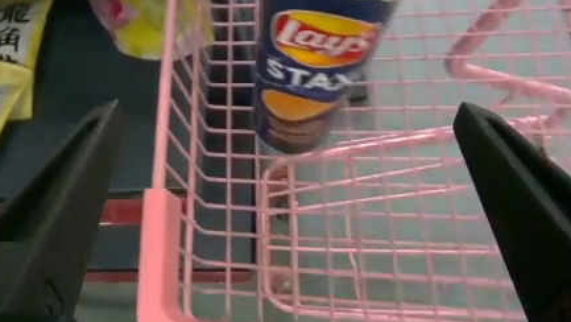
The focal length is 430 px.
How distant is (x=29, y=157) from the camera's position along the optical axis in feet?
1.545

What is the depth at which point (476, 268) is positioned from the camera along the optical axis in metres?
0.860

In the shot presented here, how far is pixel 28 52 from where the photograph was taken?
1.615ft

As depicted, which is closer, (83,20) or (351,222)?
(83,20)

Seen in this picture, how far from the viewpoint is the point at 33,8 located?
0.508 m

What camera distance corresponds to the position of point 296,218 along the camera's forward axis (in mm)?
827

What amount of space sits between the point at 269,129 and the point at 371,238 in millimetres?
621

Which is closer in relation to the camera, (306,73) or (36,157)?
(306,73)

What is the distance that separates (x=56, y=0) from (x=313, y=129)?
434 mm

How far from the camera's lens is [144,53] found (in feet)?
1.561

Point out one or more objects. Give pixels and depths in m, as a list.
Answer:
- can (329,38): 0.193 m

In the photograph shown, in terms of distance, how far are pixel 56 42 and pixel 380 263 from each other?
69.3cm

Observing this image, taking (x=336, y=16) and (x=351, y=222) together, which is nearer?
(x=336, y=16)

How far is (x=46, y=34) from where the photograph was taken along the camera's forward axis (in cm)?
51.6

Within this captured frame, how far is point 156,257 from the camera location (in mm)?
209

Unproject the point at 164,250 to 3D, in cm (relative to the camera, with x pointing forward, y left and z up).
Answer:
(21.2, 6.0, -4.4)

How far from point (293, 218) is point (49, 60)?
49.6 centimetres

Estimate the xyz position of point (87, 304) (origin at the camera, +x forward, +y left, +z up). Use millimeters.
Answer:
(888, 410, -297)
